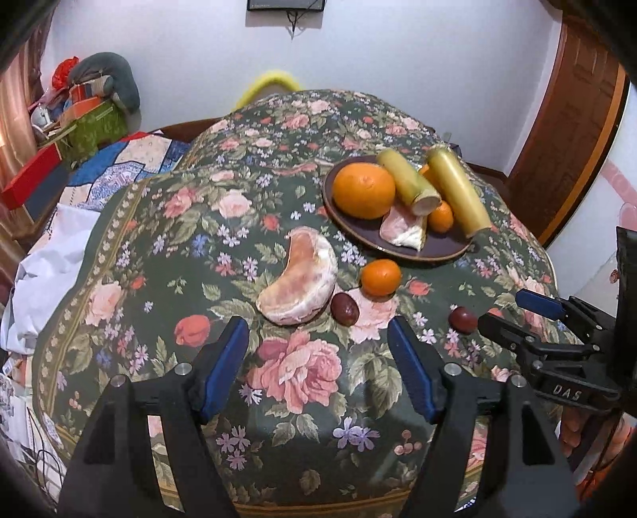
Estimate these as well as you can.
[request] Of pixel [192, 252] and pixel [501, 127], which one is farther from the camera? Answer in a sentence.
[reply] That's pixel [501, 127].
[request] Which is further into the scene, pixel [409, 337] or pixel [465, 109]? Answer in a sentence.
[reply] The more distant is pixel [465, 109].
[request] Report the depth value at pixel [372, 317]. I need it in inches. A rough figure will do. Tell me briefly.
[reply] About 7 inches.
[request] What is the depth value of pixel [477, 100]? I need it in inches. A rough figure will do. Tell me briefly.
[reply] Close to 49 inches.
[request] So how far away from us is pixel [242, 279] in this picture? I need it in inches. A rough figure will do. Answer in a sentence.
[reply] It's about 7 inches away.
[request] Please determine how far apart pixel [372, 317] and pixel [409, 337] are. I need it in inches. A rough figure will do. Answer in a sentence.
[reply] That's roughly 4 inches.
